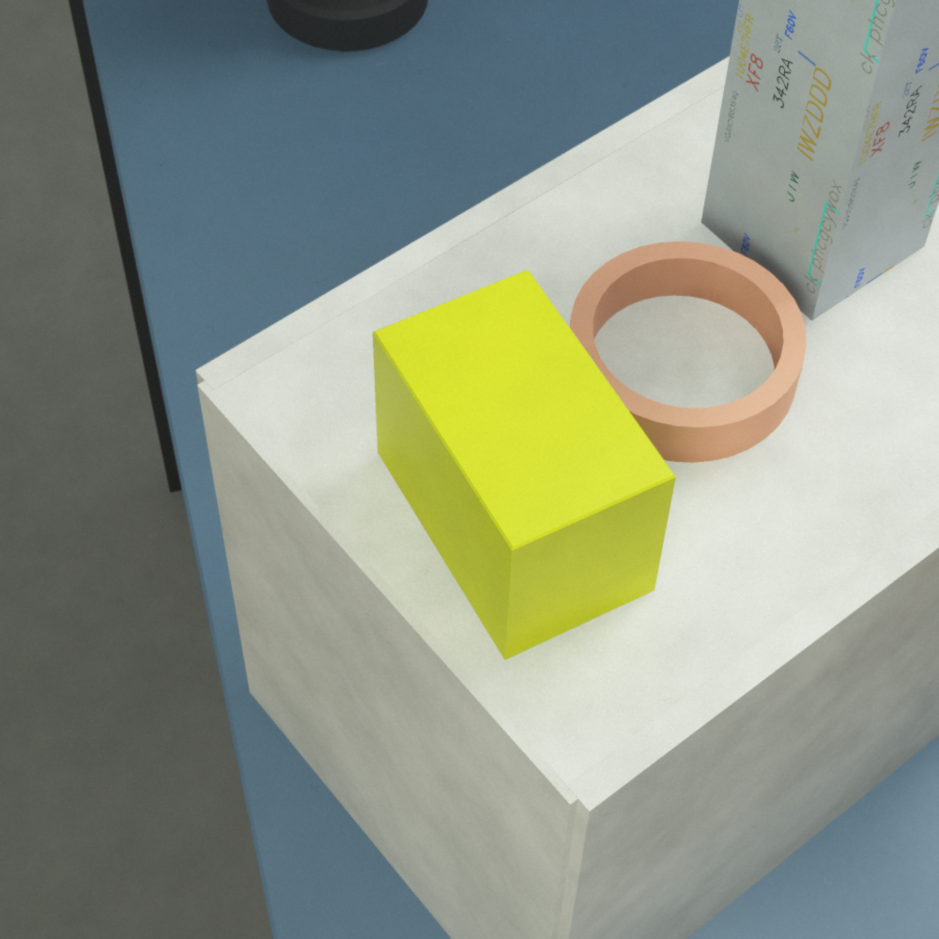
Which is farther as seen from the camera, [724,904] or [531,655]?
[724,904]

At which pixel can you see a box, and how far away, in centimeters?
(519, 462), 65.7 centimeters

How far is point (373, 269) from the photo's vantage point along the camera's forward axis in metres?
0.81

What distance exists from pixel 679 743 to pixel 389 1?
692mm

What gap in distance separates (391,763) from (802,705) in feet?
0.61

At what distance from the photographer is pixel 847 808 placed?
0.96 metres

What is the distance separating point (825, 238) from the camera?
75.5cm

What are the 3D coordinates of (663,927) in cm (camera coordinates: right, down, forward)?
(8.8, 20.8, 86.9)

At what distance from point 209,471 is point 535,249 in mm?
321

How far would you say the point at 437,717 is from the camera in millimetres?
745

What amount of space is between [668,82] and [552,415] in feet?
2.07

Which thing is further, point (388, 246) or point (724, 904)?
point (388, 246)

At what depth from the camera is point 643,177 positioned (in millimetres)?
838

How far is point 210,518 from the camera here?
1.05 meters

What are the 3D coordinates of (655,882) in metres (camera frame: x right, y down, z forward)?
(0.078, 0.173, 0.802)

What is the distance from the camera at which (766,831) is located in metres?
0.87

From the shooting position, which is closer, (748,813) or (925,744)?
(748,813)

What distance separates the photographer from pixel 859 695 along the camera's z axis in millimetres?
812
